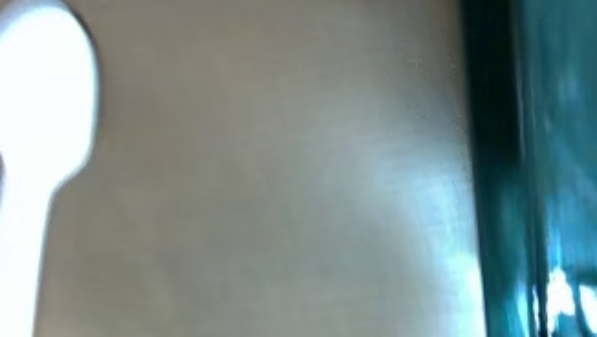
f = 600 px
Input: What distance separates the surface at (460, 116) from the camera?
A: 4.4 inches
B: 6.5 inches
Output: B: 6.5 inches
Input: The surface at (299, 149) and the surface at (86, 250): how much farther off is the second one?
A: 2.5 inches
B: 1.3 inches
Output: B: 1.3 inches
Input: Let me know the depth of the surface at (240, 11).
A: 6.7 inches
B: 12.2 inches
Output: A: 6.7 inches
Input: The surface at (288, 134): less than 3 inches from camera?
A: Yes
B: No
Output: B: No
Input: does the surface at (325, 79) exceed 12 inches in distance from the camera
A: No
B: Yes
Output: A: No
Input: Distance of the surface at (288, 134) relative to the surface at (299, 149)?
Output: 0.2 inches.
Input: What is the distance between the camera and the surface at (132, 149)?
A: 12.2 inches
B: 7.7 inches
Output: B: 7.7 inches
